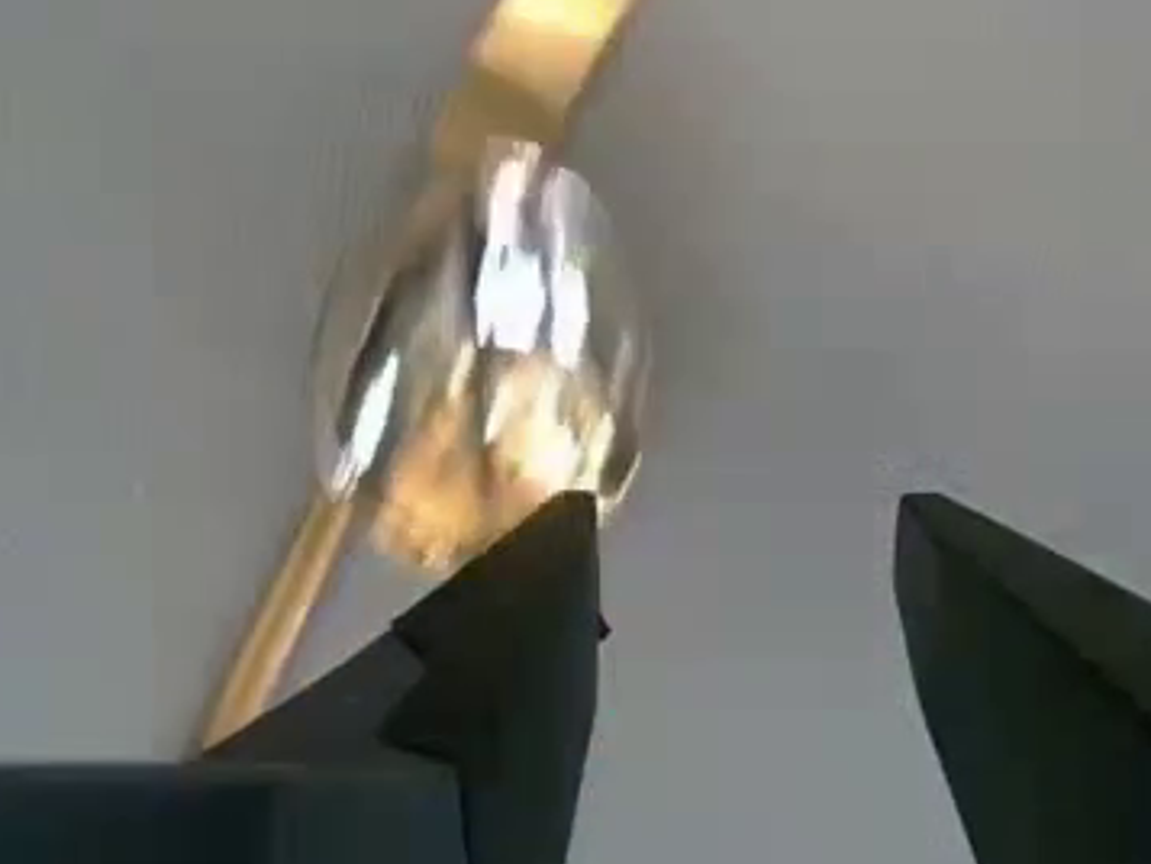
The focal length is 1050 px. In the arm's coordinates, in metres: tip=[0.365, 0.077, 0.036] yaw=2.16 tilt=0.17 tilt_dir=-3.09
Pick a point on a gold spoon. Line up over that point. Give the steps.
Gold spoon: at (491, 349)
Spot straight below the gripper: (707, 418)
Offset right in the image ≈ -0.030 m
Offset up in the image ≈ 0.014 m
Image right, in the arm's axes = (cos(yaw), sin(yaw)) = (cos(2.16), sin(2.16)) = (-0.556, 0.831)
Image up, in the arm's axes = (-sin(yaw), cos(yaw)) = (-0.831, -0.556)
Move = offset right × image right + offset up × image up = -0.030 × (-0.556, 0.831) + 0.014 × (-0.831, -0.556) = (0.005, -0.033) m
New position = tip + move = (0.365, 0.077) + (0.005, -0.033) = (0.370, 0.044) m
Distance to move = √(0.005² + (-0.033)²) = 0.033 m
Lined up before the move (within 0.02 m)? 0.033 ≥ 0.02, so no
